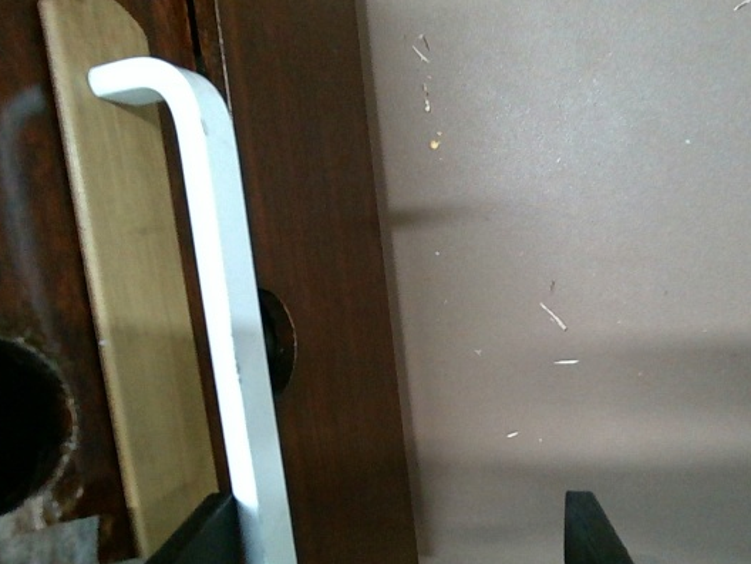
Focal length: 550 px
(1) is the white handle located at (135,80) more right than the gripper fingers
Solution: No
